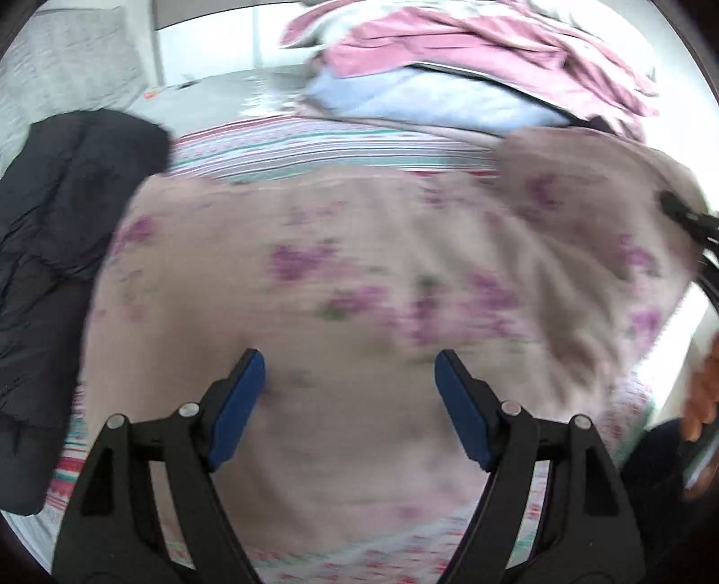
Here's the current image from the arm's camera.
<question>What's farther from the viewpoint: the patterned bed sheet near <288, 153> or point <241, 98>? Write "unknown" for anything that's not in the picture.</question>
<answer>Point <241, 98>.</answer>
